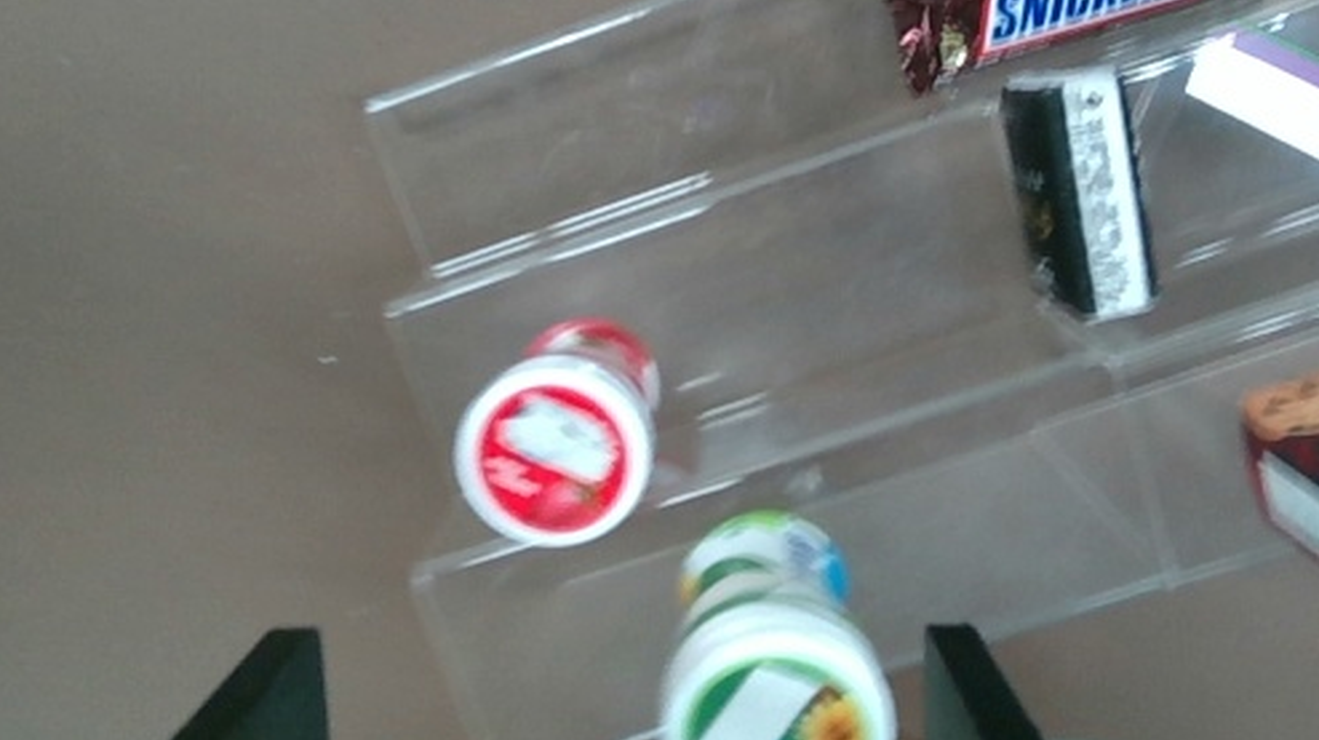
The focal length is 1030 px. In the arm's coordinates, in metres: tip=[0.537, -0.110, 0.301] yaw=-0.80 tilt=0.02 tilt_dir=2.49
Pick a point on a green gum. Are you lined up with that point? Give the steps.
Green gum: pixel (775, 717)
Where the gripper would land: (690, 310)
Error right in the image ≈ 0.026 m
Error up in the image ≈ -0.061 m
Image right, in the arm's axes = (cos(yaw), sin(yaw)) = (cos(-0.80), sin(-0.80)) = (0.697, -0.717)
Image up, in the arm's axes = (-sin(yaw), cos(yaw)) = (0.717, 0.697)
Move = error right × image right + error up × image up = 0.026 × (0.697, -0.717) + (-0.061) × (0.717, 0.697) = (-0.026, -0.061) m
Target = tip + move = (0.537, -0.110) + (-0.026, -0.061) = (0.511, -0.171) m
Length of the move = √((-0.026)² + (-0.061)²) = 0.066 m
Lined up (within 0.02 m)? 0.066 ≥ 0.02, so no
